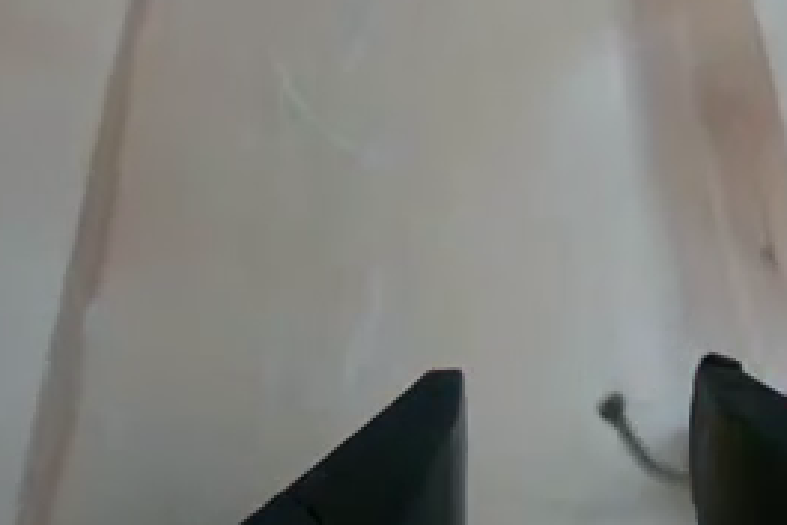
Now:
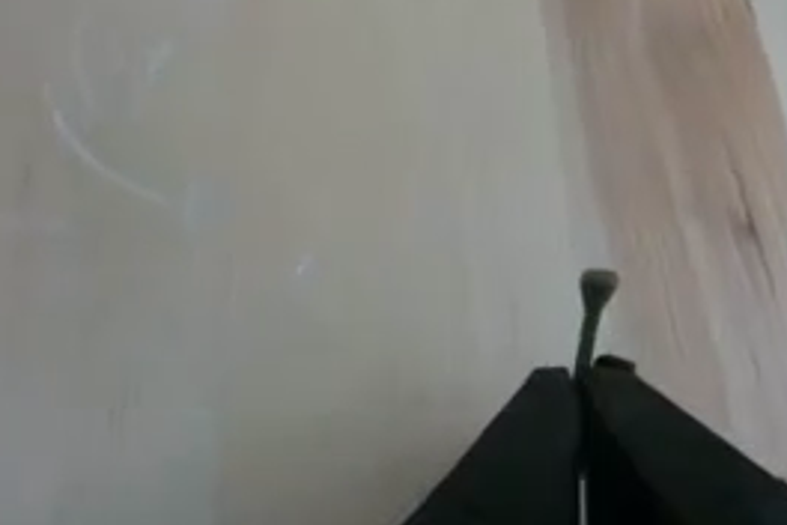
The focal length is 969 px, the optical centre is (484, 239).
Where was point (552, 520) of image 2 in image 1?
on the gripper
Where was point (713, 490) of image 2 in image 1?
on the gripper
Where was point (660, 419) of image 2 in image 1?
on the gripper
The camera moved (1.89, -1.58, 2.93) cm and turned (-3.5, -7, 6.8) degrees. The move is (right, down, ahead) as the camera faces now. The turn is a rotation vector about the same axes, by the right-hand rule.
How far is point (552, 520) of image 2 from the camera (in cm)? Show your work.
Match in image 1: it moves with the camera, so can't triangulate
Depth ≈ 6.9 cm
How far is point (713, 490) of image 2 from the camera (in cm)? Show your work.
Match in image 1: it moves with the camera, so can't triangulate
Depth ≈ 7.4 cm
